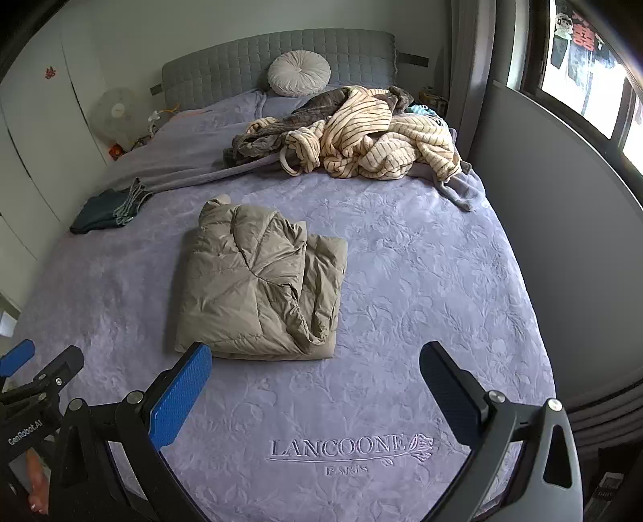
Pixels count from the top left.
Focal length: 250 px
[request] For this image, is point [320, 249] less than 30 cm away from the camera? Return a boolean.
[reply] False
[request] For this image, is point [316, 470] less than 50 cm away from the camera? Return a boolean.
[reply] True
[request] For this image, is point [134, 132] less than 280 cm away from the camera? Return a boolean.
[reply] True
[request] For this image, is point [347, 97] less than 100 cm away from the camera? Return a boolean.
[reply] True
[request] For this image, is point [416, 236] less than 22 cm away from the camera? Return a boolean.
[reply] False
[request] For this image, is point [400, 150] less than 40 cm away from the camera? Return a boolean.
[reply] False
